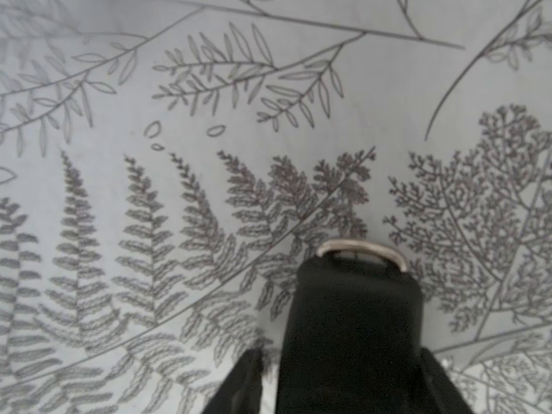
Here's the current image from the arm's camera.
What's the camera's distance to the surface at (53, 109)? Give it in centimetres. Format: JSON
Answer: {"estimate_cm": 10.1}
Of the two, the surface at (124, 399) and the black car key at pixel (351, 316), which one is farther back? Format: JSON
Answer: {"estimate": "surface at (124, 399)"}
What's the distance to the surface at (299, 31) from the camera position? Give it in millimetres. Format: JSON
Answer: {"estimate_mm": 82}
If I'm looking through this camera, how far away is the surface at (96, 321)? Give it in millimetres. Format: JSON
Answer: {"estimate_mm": 114}
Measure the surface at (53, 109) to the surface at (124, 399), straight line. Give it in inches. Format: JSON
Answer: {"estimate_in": 3.2}
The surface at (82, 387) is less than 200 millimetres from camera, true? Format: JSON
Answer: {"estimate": true}
